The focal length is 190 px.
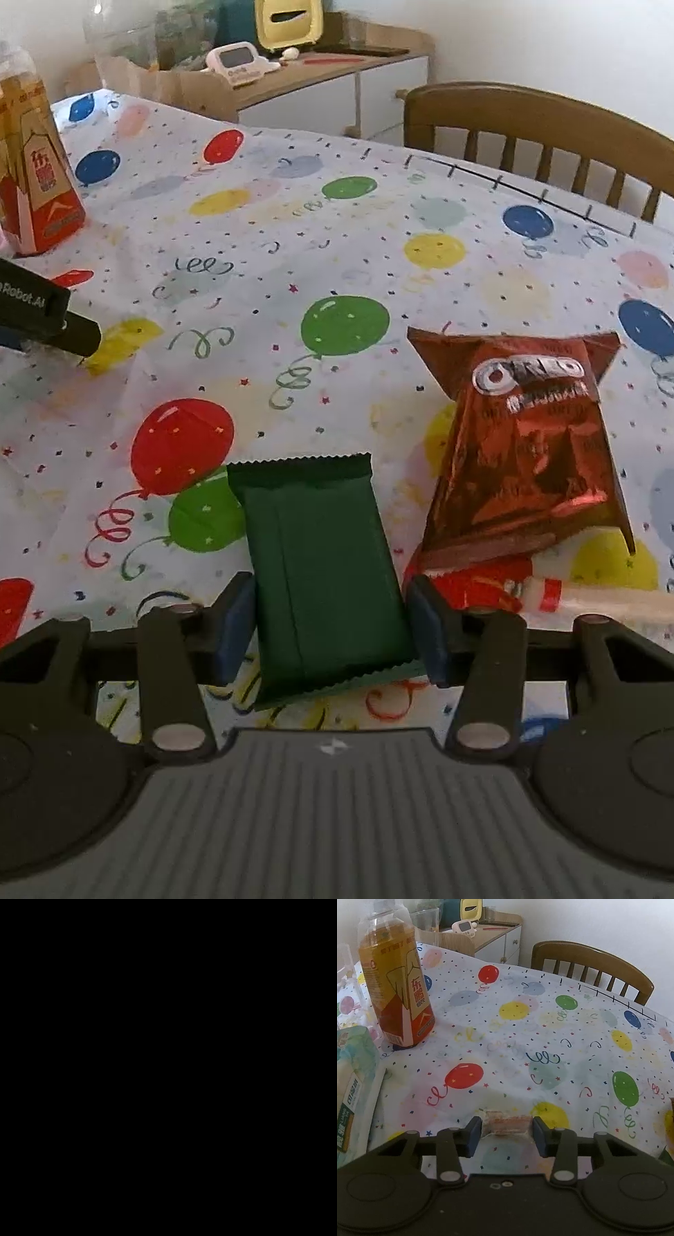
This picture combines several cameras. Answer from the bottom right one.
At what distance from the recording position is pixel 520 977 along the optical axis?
0.333 m

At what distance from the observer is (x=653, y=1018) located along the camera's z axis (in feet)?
1.026

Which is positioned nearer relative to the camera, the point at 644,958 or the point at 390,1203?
the point at 390,1203

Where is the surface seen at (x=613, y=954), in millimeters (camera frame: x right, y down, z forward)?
(529, -569, 724)

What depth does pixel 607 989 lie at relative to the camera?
593 millimetres

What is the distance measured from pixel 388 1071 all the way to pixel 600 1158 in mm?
208

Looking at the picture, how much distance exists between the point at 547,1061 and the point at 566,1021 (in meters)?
0.091

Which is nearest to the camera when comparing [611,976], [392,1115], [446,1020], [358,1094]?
[358,1094]

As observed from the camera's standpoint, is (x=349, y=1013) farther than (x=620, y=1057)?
No

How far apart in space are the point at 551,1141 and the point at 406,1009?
18.3 cm

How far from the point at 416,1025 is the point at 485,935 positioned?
0.454m

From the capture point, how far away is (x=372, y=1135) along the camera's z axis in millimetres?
137

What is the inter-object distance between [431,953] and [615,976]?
0.571m

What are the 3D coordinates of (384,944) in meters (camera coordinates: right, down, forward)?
(-0.108, -0.111, 0.122)

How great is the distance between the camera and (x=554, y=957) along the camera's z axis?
54.1cm

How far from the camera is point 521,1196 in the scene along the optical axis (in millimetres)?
51

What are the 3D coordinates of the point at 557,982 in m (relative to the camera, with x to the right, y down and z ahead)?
(0.099, -0.165, 0.337)

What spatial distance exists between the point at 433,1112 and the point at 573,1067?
0.155m

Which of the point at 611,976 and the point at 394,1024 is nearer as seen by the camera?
the point at 394,1024

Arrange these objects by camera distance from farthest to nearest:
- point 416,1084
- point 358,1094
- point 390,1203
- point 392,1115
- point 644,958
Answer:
point 644,958 > point 416,1084 > point 392,1115 > point 358,1094 > point 390,1203

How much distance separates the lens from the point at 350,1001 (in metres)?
0.161

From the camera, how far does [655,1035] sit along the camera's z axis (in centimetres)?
27.7

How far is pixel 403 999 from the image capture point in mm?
170
